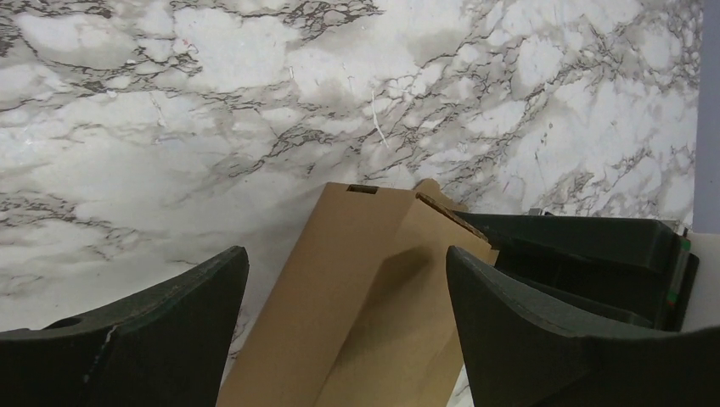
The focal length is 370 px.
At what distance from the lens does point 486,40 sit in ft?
0.958

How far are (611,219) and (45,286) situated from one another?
254mm

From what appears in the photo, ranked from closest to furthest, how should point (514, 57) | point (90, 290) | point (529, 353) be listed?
point (529, 353) < point (90, 290) < point (514, 57)

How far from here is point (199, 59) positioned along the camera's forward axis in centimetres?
18.6

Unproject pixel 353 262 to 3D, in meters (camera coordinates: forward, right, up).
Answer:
(0.163, -0.004, -0.024)

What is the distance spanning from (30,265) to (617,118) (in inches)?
20.62

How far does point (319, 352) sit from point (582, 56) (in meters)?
0.384

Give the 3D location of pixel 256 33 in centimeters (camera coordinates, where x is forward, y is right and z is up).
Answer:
(19.9, -5.8, 9.5)

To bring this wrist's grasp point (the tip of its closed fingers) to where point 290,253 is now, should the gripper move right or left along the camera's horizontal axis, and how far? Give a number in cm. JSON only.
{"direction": "left", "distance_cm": 3.6}

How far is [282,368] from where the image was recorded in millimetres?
169

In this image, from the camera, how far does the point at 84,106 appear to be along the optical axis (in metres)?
0.164

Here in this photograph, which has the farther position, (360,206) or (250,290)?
(250,290)

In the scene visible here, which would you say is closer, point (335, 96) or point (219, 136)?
point (219, 136)

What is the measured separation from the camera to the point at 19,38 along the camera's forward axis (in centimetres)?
15.0

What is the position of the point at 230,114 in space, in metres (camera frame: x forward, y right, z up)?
(0.197, -0.071, 0.050)

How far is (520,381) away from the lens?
0.267ft

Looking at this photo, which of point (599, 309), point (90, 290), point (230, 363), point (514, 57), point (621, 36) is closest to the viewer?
point (599, 309)

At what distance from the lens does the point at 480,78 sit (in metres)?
0.293

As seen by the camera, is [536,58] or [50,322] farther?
[536,58]

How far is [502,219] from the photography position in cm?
18.8

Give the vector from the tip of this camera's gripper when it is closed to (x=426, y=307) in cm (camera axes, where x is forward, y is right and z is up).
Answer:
(0.9, 3.4, -2.4)

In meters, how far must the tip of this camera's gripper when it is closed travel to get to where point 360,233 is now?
0.022

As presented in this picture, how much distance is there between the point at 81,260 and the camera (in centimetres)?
17.0

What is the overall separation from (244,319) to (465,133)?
0.210 meters

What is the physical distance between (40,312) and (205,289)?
0.116 meters

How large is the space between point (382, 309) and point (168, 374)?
82mm

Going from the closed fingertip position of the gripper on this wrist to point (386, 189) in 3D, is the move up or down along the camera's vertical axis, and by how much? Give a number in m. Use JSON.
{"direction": "up", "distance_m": 0.027}
